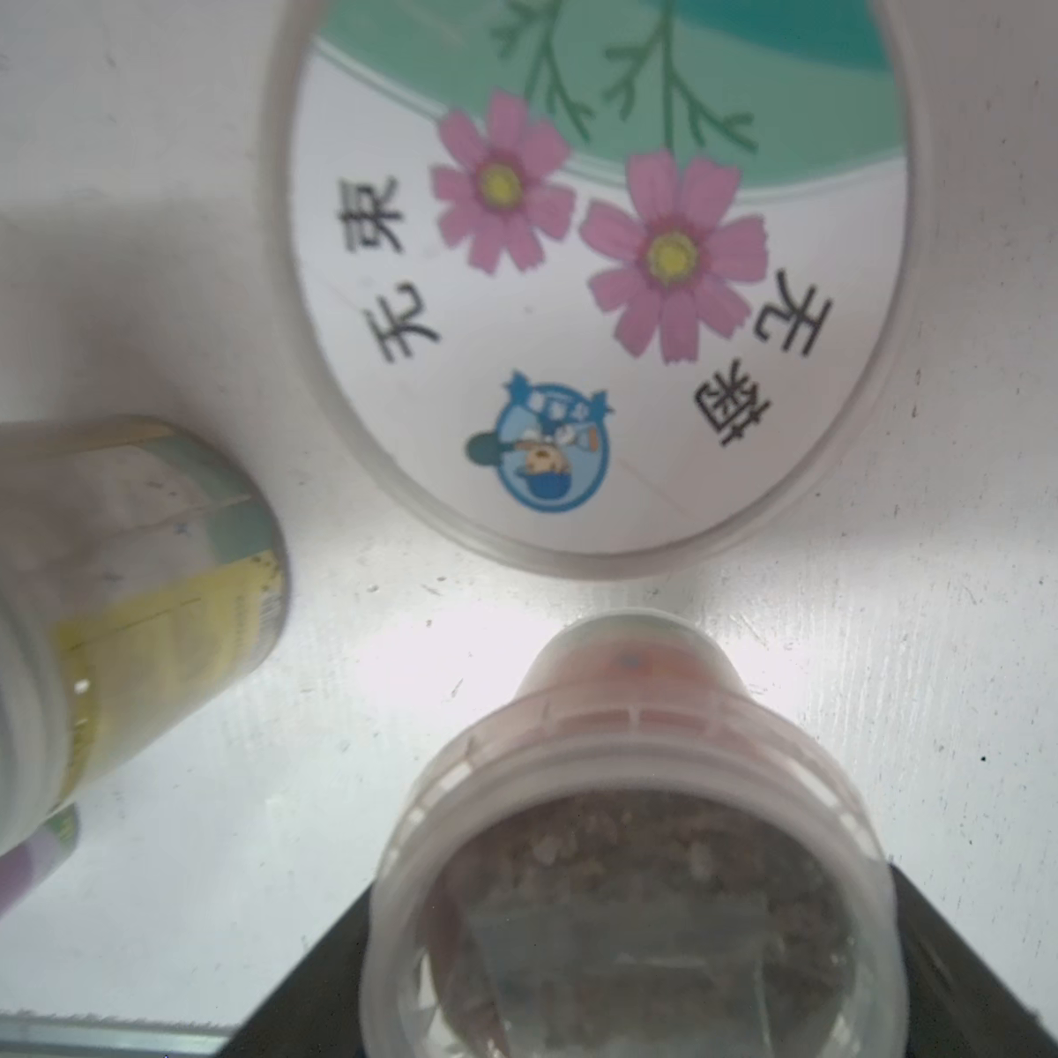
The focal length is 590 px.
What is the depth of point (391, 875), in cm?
7.6
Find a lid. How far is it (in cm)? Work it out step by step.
Location: (597, 204)
Opposite edges: (299, 287), (895, 287)
Size in pixels = 895 − 299 = 596 px
Physical size ≈ 7.3 cm
Distance from the camera = focal length × physical size ÷ size in pixels = 590 × 7.3 ÷ 596 = 7.2 cm
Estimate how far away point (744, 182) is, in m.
0.07
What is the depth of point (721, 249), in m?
0.07
